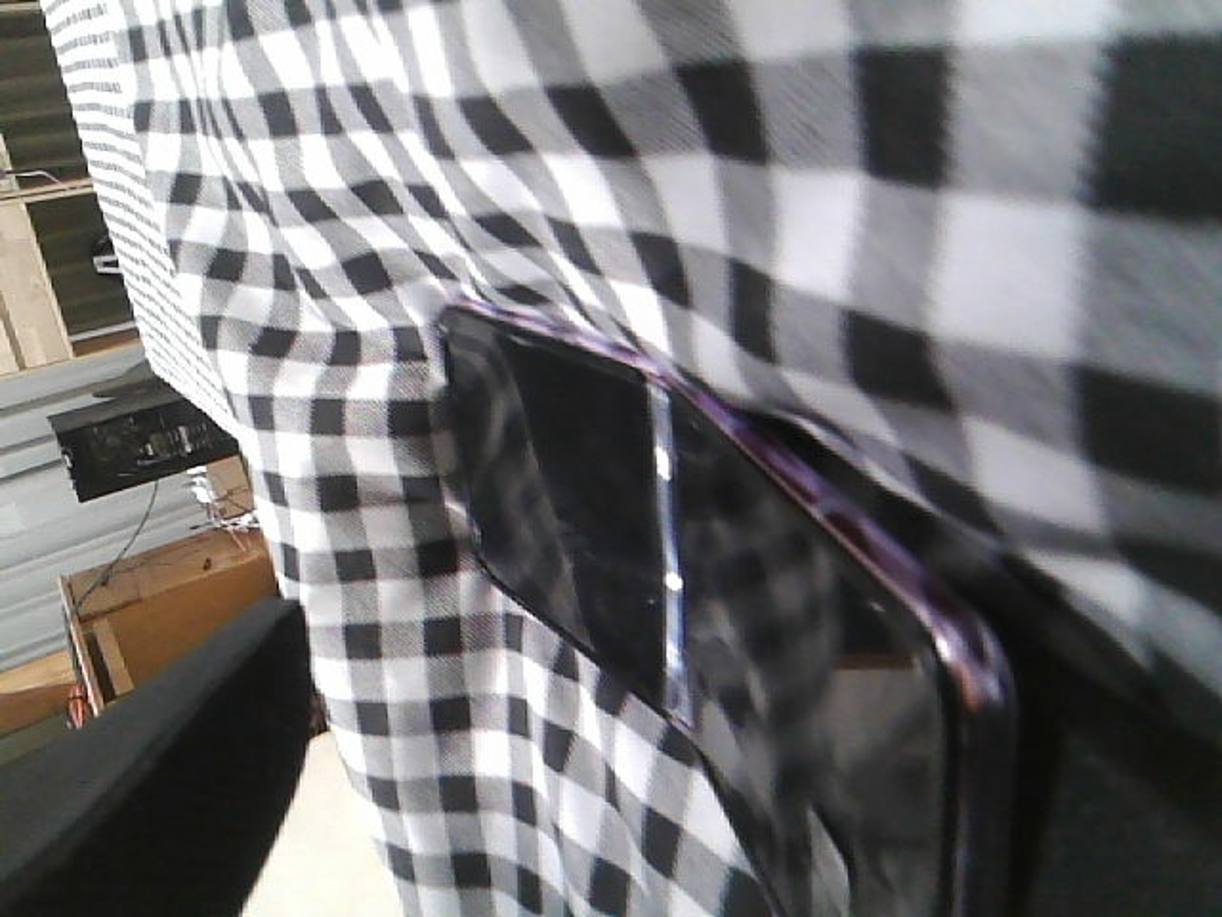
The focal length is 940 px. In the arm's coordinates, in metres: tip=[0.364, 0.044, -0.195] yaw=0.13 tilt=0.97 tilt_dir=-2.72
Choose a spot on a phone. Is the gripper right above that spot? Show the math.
Phone: at (837, 692)
Going straight down, the gripper lands at: (775, 573)
Error right in the picture ≈ 0.018 m
Error up in the picture ≈ -0.004 m
Picture right, in the arm's axes = (cos(yaw), sin(yaw)) = (cos(0.13), sin(0.13)) = (0.992, 0.130)
Picture up, in the arm's axes = (-sin(yaw), cos(yaw)) = (-0.130, 0.992)
Move = error right × picture right + error up × picture up = 0.018 × (0.992, 0.130) + (-0.004) × (-0.130, 0.992) = (0.018, -0.002) m
Target = tip + move = (0.364, 0.044) + (0.018, -0.002) = (0.382, 0.042) m
Distance to move = √(0.018² + (-0.002)²) = 0.018 m
Lined up (within 0.02 m)? 0.018 < 0.02, so yes
